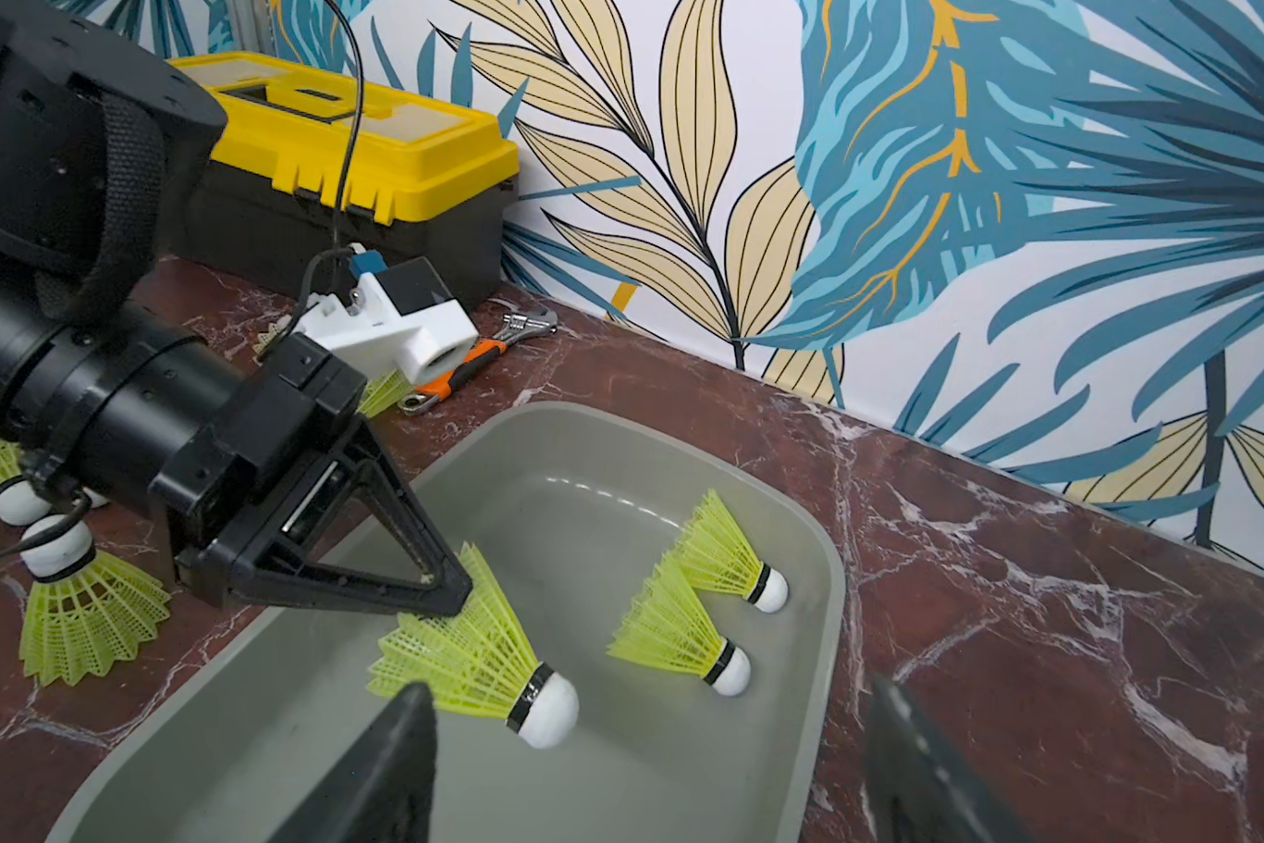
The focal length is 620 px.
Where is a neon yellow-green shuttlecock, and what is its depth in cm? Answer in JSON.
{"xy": [714, 554], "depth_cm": 39.8}
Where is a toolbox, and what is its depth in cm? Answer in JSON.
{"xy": [431, 176], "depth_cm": 52.5}
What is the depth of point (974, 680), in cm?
40.2
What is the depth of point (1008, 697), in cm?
39.6
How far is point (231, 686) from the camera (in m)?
0.29
